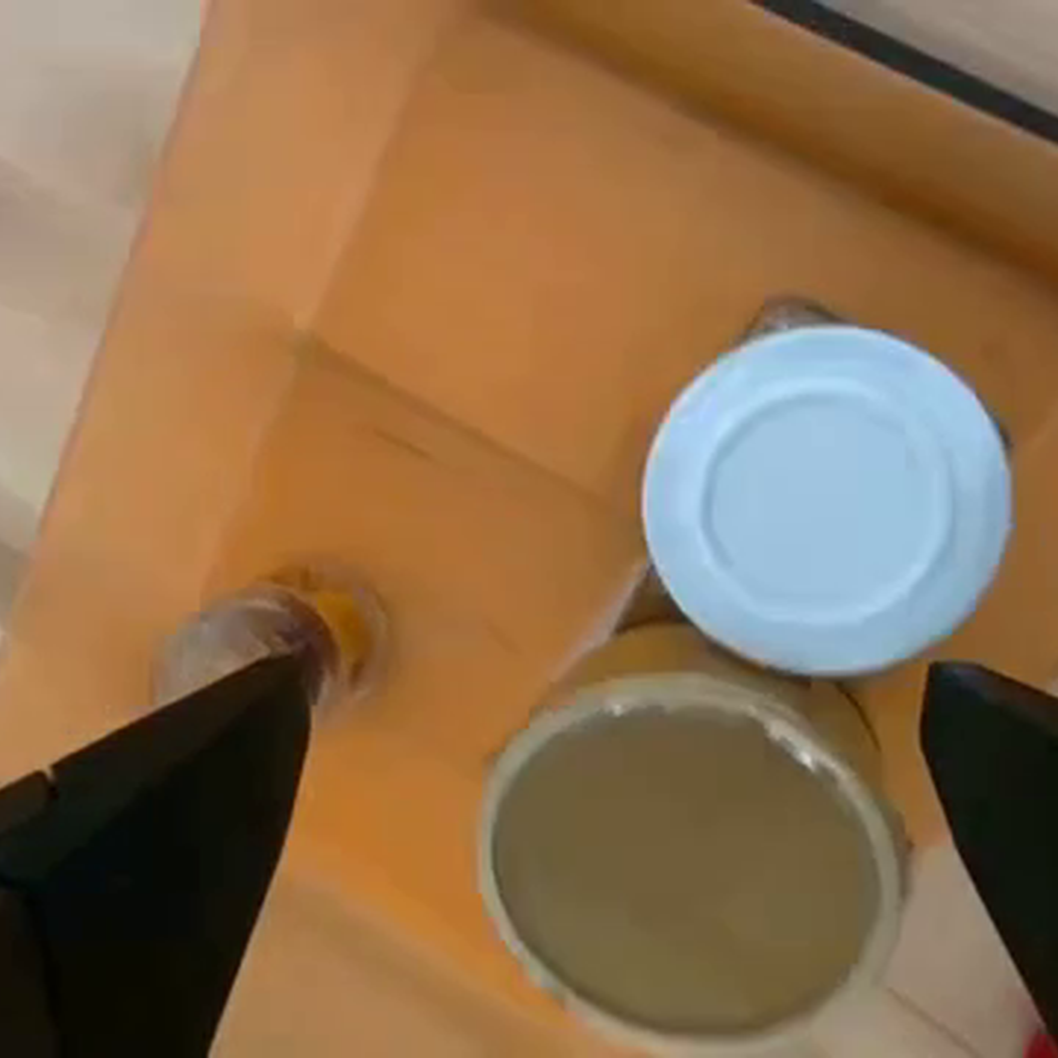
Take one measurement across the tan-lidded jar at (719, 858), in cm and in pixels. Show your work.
Actual size ≈ 5.9 cm
Edge pixels: (497, 761), (896, 936)
Size in the image = √((896 − 497)² + (936 − 761)²) = 436 px
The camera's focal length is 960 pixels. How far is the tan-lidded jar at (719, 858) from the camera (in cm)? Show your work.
Depth = focal length × actual size ÷ size in the image = 960 × 5.9 ÷ 436 = 13.0 cm
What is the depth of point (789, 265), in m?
0.216
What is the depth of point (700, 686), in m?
0.126
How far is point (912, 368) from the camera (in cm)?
11.8
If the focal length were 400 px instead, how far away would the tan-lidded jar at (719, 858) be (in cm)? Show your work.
Depth = focal length × actual size ÷ size in the image = 400 × 5.9 ÷ 436 = 5.4 cm
